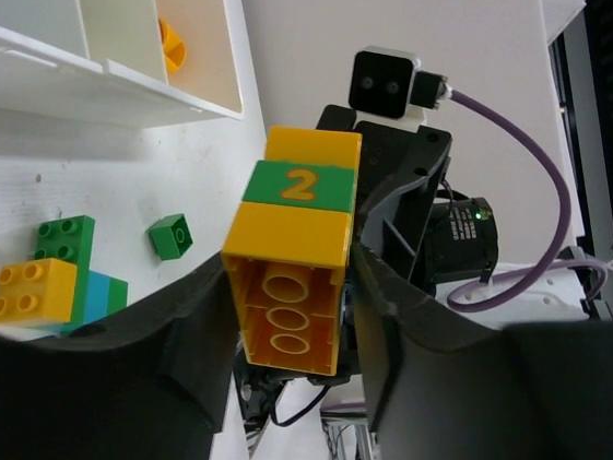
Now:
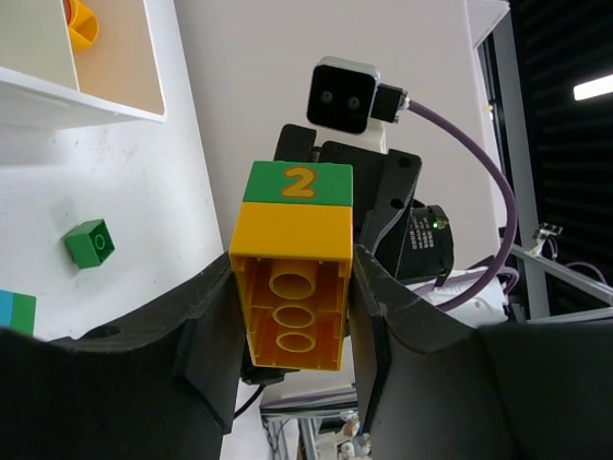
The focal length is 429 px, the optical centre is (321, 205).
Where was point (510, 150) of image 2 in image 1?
[582, 155]
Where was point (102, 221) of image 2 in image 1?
[182, 215]
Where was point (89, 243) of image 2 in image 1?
[170, 236]
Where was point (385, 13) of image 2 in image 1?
[453, 12]
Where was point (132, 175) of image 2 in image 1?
[207, 174]
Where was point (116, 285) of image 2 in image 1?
hidden
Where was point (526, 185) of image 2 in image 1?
[600, 193]
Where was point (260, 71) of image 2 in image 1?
[326, 75]
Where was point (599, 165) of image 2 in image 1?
out of view
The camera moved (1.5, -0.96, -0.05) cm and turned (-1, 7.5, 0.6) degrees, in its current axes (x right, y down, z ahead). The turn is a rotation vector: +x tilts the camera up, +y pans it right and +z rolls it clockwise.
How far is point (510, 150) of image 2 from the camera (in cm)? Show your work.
Same point in image 1: (582, 155)
Lens distortion: small
Without the rotation = (582, 155) rotated by (1, -7.5, -0.6) degrees = (510, 149)
Parallax in y = 149 - 150 = -1 px, too small to triangulate
Estimated depth ≈ 360.7 cm
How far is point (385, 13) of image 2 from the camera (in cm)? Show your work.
Same point in image 1: (453, 12)
Lens distortion: small
Without the rotation = (453, 12) rotated by (1, -7.5, -0.6) degrees = (392, 8)
Parallax in x = 392 - 385 = 7 px, too small to triangulate
Estimated depth ≈ 79.8 cm
